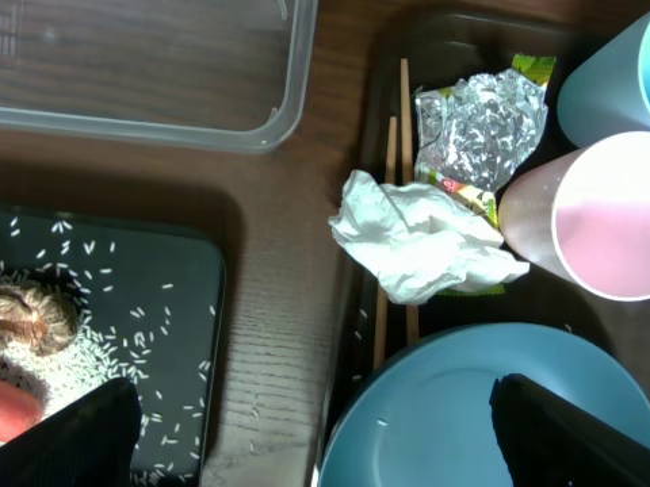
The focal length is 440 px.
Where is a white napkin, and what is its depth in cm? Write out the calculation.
Position in the image: (417, 238)
Edge pixels: (354, 171), (468, 291)
Span in pixels = √((468 − 354)² + (291 − 171)²) = 166 px
Physical span ≈ 9.7 cm
Distance from the camera = focal length × physical span ÷ span in pixels = 440 × 9.7 ÷ 166 = 25.7 cm
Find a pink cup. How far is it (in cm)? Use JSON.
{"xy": [607, 215], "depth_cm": 24.4}
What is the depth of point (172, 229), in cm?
27.6
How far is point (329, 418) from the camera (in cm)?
28.3
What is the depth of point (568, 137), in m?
0.274
